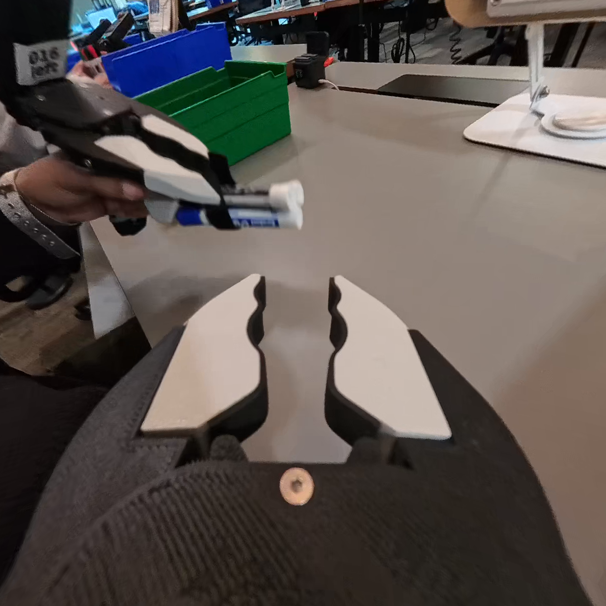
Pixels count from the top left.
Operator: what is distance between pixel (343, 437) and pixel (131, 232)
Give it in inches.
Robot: Around 12.3 inches.
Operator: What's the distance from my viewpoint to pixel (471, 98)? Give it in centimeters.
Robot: Around 46.0 centimeters.
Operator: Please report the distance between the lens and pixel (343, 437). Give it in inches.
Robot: Around 3.1 inches.
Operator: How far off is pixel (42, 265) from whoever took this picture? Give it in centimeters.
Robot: Around 28.5 centimeters.
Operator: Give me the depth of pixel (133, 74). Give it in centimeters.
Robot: Around 59.4 centimeters.
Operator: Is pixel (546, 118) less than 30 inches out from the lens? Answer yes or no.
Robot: Yes.
